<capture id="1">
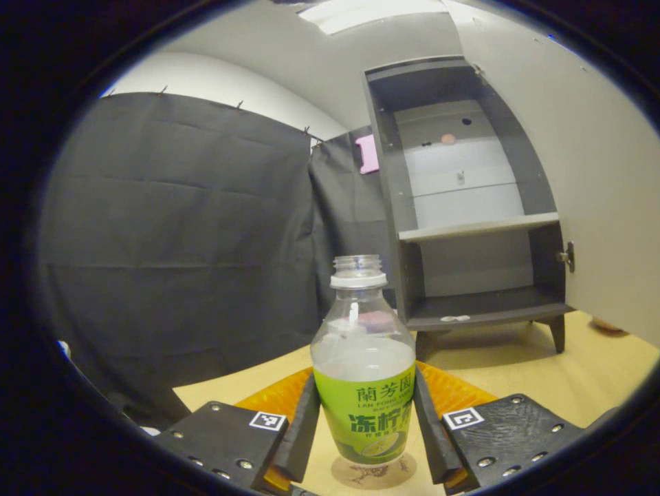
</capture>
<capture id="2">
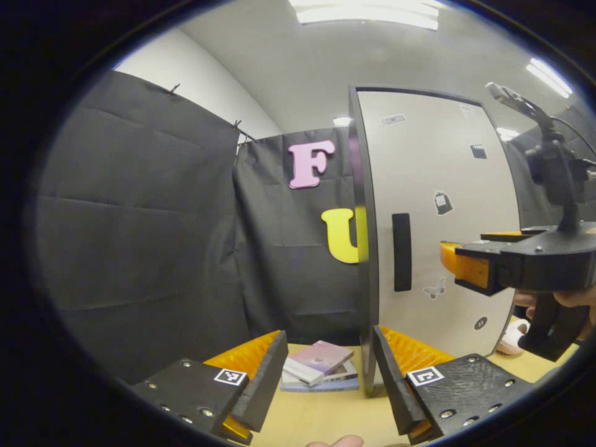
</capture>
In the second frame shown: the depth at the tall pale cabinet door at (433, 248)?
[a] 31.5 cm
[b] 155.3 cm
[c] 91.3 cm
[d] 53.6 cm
a
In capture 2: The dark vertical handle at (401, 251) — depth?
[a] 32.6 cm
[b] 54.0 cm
a
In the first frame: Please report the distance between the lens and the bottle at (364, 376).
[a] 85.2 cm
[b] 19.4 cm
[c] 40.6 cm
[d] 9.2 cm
d
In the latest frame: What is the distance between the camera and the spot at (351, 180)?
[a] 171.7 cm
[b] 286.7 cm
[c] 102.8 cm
c
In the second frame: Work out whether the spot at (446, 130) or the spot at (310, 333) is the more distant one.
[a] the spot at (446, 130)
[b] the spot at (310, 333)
b
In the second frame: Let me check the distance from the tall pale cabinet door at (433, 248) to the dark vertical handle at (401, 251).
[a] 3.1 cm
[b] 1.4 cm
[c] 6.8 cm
c
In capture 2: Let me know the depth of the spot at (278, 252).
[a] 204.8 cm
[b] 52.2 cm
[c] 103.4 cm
c
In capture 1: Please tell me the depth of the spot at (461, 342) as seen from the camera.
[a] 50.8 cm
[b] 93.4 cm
a
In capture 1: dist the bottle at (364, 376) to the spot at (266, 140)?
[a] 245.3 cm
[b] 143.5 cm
b
